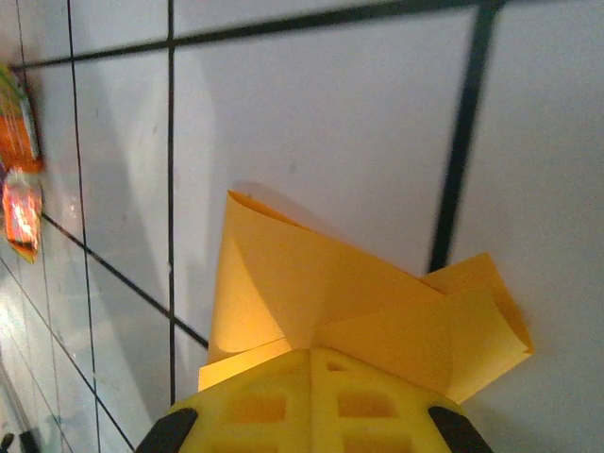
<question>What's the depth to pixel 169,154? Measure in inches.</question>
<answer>5.2</answer>
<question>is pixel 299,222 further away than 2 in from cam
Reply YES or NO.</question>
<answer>YES.</answer>
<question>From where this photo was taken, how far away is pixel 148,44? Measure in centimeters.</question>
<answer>13.2</answer>
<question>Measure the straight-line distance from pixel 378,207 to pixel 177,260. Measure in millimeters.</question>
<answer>89</answer>
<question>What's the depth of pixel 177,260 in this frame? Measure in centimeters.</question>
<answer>13.8</answer>
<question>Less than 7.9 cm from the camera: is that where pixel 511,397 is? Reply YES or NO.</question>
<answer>YES.</answer>
